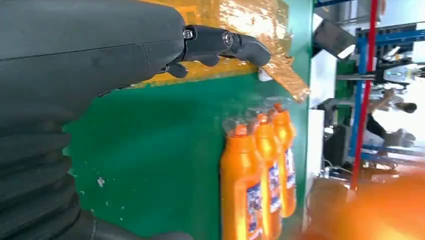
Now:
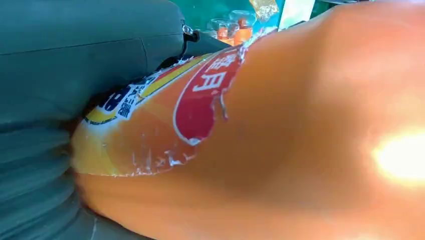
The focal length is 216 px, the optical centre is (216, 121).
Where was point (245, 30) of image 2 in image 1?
[282, 113]
